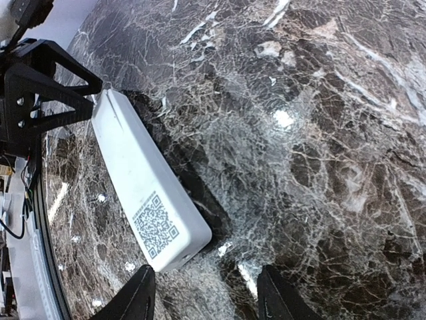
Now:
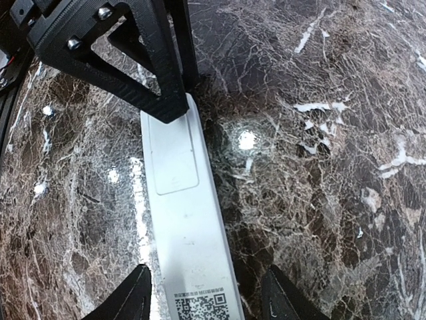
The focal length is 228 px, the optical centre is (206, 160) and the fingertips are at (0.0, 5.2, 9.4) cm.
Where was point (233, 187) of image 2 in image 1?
[160, 123]
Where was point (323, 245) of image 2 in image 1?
[241, 113]
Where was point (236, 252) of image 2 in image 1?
[178, 166]
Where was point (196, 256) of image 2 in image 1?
[134, 178]
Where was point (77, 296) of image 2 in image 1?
[108, 279]
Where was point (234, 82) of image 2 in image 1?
[142, 62]
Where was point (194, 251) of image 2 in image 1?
[132, 175]
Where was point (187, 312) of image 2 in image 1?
[143, 228]
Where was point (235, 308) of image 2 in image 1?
[168, 202]
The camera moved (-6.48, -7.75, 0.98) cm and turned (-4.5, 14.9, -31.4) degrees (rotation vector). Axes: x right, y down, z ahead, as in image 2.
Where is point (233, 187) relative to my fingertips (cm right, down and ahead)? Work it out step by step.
Same point in image 1: (160, 123)
Lens distortion: small
With the camera's turn undone = (160, 123) rotated by (4.5, -14.9, 31.4) degrees = (130, 64)
Shift in y = 64 − 187 = -123 px
Pixels from centre = 64 − 160 = -96 px
Depth = (focal length × move down − pixels from centre × move ahead) / shift = (228 × (-7.75) − (-96) × 0.98) / (-123) = (-1767 − (-94.08)) / (-123) = -1672.92 / (-123) = 13.6 cm
Right of the camera = (x − centre x) × depth / focal length = (233 − 206) × 13.6 / 228 = 1.6 cm
Down from the camera = (y − centre y) × depth / focal length = (187 − 160) × 13.6 / 228 = 1.6 cm
Offset = (right, down, depth) − fingertips = (1.6, 1.6, 13.6) − (0.0, 5.2, 9.4) = (1.6, -3.6, 4.2) cm
Would the fingertips close on that exact spot? no
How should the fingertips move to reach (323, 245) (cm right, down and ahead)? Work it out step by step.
Same point in image 1: (241, 113)
Lens distortion: too large to triangulate
Estimated depth ≈ 11.2 cm
Right of the camera ≈ 6.6 cm
Down from the camera ≈ 4.8 cm
Offset = (right, down, depth) − fingertips = (6.6, 4.8, 11.2) − (0.0, 5.2, 9.4) = (6.6, -0.4, 1.8) cm
Would the fingertips close on that exact spot? no
